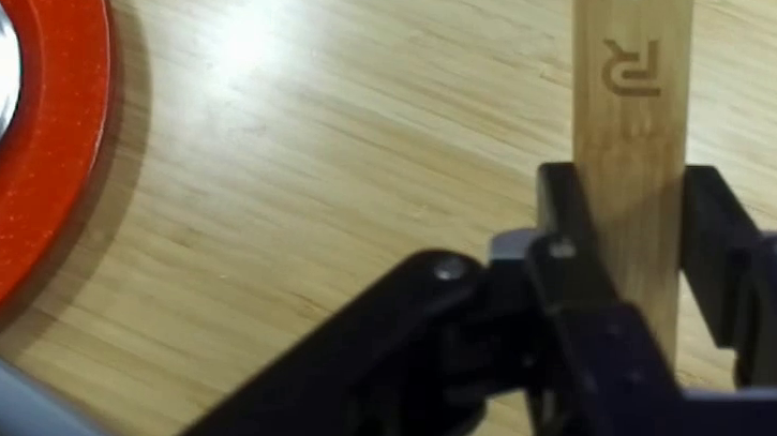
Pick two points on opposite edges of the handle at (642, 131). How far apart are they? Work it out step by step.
Actual span: about 2.3 cm
Edges: (572, 131), (686, 132)
Apparent span = sqrt((686 - 572)^2 + (132 - 131)^2) = 114 px
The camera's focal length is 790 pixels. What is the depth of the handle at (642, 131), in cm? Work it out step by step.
Distance from the camera = focal length * actual span / apparent span = 790 * 2.3 / 114 = 15.9 cm
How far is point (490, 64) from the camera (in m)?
0.353
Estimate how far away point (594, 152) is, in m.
0.159
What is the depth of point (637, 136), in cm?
15.8
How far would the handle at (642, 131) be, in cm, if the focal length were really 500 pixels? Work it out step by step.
Distance from the camera = focal length * actual span / apparent span = 500 * 2.3 / 114 = 10.1 cm
